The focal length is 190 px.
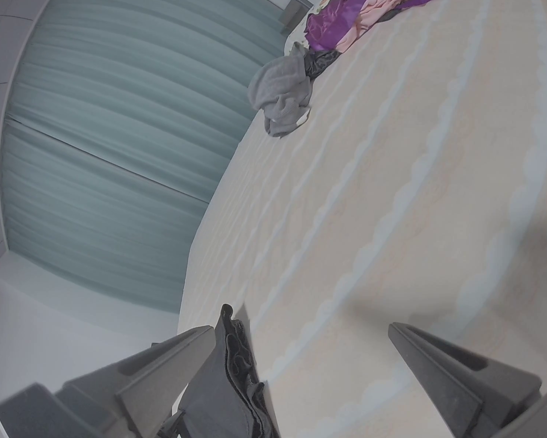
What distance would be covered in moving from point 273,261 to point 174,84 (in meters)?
1.600

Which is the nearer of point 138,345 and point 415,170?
point 415,170

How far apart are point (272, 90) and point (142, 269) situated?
2145mm

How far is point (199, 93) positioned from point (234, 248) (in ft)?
4.615

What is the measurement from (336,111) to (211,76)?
4.750ft

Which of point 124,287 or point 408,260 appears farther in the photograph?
point 124,287

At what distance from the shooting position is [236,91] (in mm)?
1333

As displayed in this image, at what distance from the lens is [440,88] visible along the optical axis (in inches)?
4.47

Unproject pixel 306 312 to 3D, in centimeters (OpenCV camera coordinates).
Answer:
(2.9, 8.7, 16.5)

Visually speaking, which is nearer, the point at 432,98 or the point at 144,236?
the point at 432,98

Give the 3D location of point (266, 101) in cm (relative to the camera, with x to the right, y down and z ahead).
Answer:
(-1.9, -24.8, 37.6)

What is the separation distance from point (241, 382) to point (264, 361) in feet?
0.123

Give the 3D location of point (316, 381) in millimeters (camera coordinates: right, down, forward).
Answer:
(32, 131, 122)

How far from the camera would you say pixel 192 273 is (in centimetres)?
89.5

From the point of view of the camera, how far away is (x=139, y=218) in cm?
157.8

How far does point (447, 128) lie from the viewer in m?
0.102

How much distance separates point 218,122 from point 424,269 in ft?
5.319

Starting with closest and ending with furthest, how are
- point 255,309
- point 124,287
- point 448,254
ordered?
1. point 448,254
2. point 255,309
3. point 124,287

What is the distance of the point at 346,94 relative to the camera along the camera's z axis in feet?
0.821

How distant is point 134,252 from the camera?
169.4 cm

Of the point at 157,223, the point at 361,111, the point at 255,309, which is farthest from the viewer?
the point at 157,223

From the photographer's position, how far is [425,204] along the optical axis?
0.345ft

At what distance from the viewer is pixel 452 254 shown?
0.262 ft
